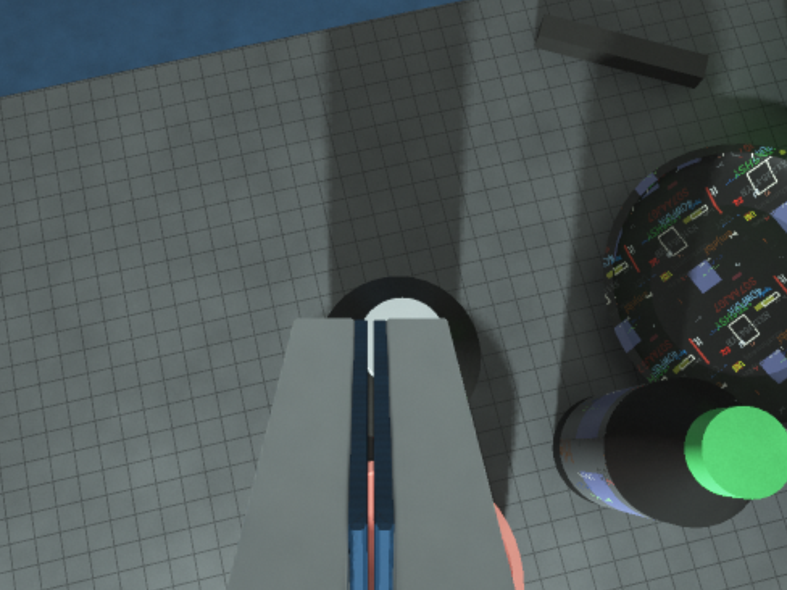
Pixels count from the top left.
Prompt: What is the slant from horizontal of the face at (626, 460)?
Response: About 61°

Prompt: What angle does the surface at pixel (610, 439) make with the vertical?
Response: About 2°

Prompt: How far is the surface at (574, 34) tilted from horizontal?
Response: About 1°

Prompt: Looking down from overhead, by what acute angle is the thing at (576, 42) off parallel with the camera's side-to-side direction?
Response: About 16°

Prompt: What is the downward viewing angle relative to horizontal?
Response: About 77°

